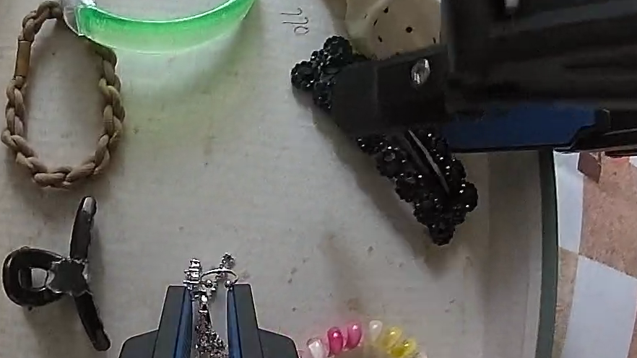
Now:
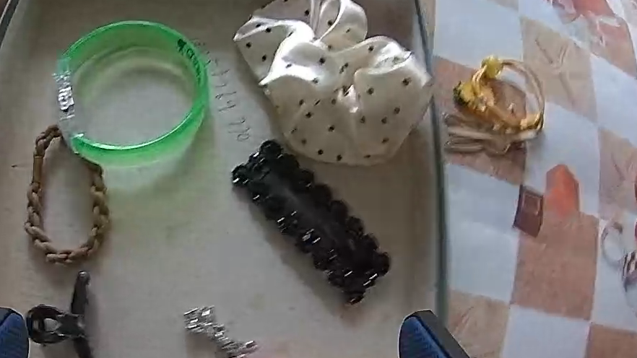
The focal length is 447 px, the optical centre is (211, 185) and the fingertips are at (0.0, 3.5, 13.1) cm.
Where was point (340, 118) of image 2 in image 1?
[423, 17]
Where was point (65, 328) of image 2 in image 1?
[61, 282]
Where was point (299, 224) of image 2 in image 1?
[381, 140]
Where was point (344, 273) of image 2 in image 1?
[431, 206]
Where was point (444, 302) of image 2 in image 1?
[550, 241]
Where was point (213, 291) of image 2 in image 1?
[268, 225]
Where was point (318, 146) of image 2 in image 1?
[395, 48]
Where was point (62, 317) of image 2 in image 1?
[58, 265]
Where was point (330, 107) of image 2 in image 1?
[412, 3]
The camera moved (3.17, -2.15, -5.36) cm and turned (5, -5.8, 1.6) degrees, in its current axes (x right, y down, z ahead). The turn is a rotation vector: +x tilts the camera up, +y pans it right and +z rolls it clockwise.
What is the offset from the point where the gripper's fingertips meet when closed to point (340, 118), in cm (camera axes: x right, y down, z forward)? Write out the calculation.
Match in image 1: (423, 17)
Lens distortion: too large to triangulate
Depth by eye ≈ 18.4 cm
Right of the camera ≈ 5.5 cm
Down from the camera ≈ -2.9 cm
Offset = (right, down, depth) − fingertips = (5.5, -2.9, 18.4) − (0.0, 3.5, 13.1) = (5.5, -6.4, 5.3) cm
Between the fingers? no
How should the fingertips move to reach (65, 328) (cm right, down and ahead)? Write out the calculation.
Match in image 1: (61, 282)
Lens distortion: too large to triangulate
Depth by eye ≈ 16.9 cm
Right of the camera ≈ -6.0 cm
Down from the camera ≈ 5.9 cm
Offset = (right, down, depth) − fingertips = (-6.0, 5.9, 16.9) − (0.0, 3.5, 13.1) = (-6.0, 2.4, 3.8) cm
Between the fingers? no
